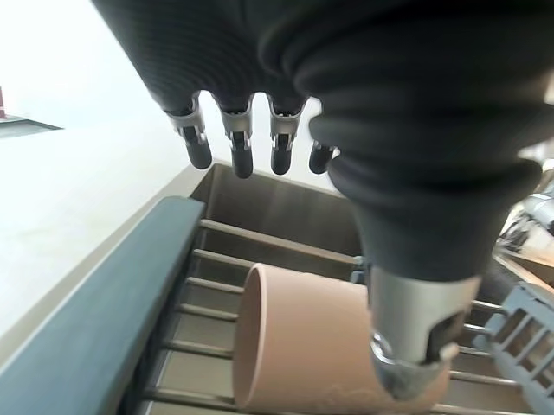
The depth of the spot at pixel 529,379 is 0.243 metres.
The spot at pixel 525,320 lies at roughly 0.264 metres from the camera.
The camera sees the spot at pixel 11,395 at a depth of 0.088 metres.
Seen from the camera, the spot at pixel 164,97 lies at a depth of 0.096 metres.
